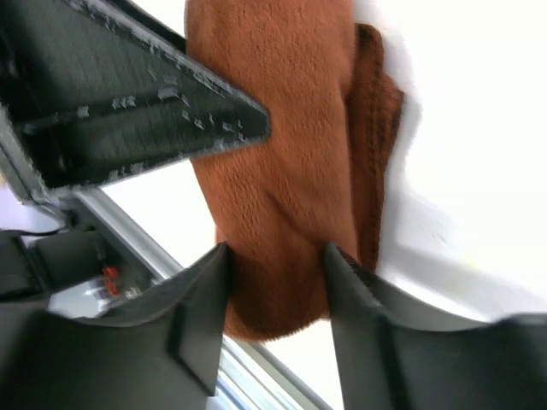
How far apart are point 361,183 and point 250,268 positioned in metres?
0.064

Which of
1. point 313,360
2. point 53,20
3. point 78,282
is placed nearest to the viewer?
point 53,20

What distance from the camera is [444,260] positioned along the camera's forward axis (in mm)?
157

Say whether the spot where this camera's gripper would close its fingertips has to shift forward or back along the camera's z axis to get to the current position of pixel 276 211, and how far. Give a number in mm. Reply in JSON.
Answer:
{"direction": "back", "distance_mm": 18}

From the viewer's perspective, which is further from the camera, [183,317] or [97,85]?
[97,85]

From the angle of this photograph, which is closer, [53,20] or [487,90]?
[53,20]

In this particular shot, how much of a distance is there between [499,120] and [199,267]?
4.95 inches

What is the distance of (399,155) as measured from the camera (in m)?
0.157

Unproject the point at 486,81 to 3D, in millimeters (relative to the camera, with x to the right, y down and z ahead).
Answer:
(80, -50, 129)

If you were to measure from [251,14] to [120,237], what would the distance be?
0.302m

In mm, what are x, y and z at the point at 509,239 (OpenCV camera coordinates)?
(95, 12, 138)

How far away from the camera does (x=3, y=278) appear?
0.970 feet

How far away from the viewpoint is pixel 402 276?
172 millimetres

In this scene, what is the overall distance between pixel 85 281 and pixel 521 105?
41.6 centimetres

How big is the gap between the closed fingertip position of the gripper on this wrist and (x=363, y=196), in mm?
47

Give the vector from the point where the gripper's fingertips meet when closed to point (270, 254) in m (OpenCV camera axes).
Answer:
(-0.002, 0.000, -0.017)

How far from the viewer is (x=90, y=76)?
10.7cm

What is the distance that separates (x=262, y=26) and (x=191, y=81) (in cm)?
3.3

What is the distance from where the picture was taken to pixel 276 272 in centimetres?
13.5

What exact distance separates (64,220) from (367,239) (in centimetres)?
42.4

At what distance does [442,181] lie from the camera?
0.487 feet

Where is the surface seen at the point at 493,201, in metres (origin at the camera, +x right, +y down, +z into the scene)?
(0.088, -0.004, 0.138)

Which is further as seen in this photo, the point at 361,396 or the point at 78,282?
the point at 78,282

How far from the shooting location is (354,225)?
150mm

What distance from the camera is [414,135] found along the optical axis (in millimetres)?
150

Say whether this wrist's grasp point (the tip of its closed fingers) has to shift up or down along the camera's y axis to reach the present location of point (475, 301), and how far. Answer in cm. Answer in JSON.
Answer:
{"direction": "down", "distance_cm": 2.4}

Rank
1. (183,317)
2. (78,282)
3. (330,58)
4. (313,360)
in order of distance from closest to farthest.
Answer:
(183,317)
(330,58)
(313,360)
(78,282)
